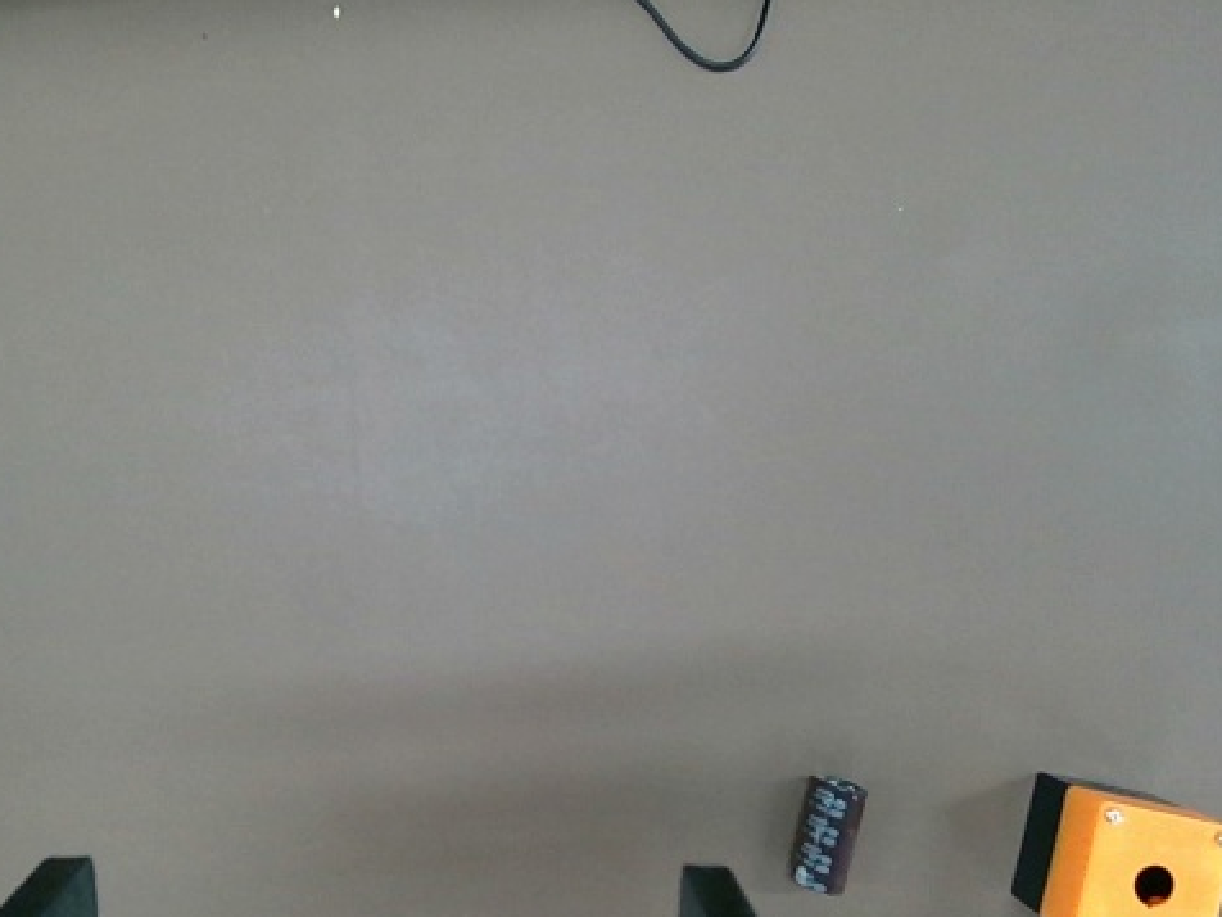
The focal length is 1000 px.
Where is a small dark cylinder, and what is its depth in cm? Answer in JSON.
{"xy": [827, 833], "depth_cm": 56.0}
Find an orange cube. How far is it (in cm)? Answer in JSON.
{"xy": [1130, 872], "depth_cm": 52.2}
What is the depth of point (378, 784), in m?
0.59
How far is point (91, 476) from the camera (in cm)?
59.5
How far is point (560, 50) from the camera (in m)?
0.58
